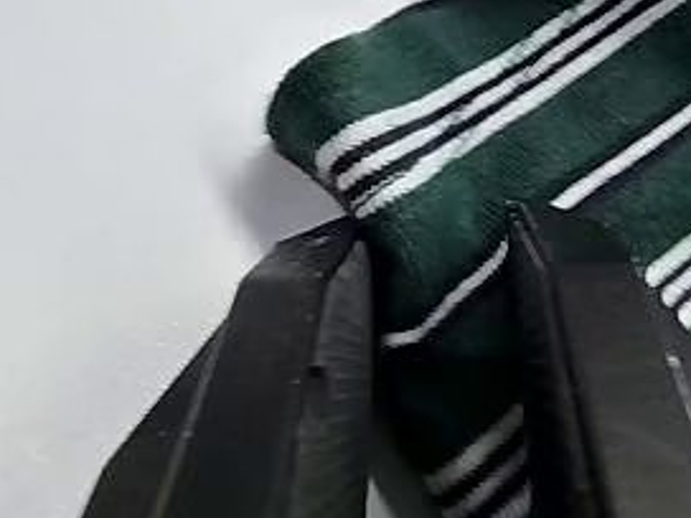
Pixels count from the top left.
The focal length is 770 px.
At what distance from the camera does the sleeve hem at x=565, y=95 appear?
about 104 mm

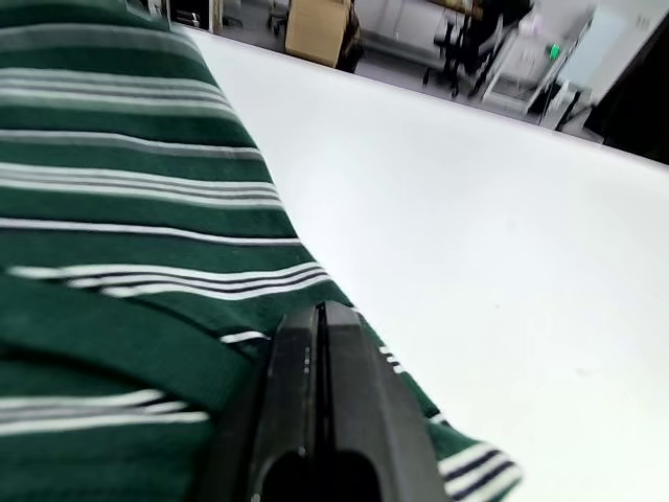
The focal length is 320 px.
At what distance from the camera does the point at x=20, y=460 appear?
about 61 mm

